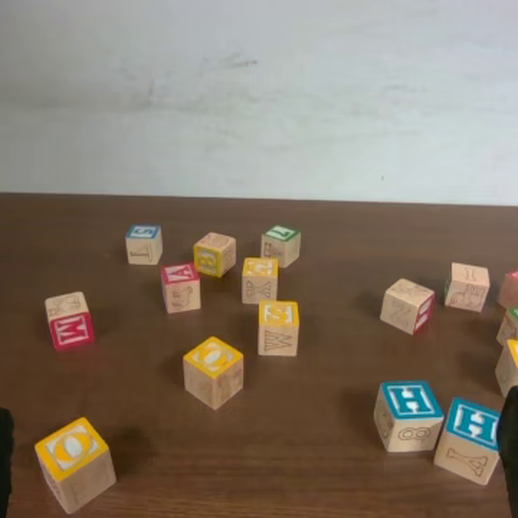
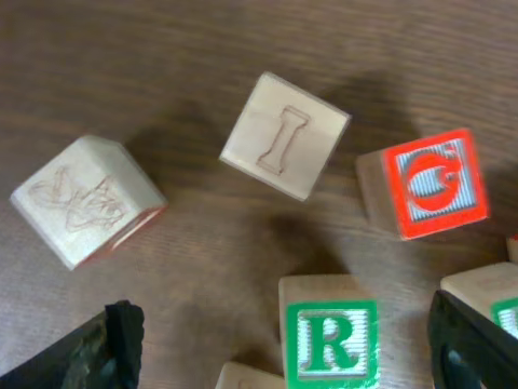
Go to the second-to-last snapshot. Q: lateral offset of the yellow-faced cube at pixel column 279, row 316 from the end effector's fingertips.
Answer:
3 cm to the right
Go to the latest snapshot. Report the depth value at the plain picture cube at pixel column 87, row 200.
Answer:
11 cm
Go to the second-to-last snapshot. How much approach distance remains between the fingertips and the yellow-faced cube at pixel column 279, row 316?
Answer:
23 cm
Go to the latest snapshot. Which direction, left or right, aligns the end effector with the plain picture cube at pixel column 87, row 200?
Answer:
left
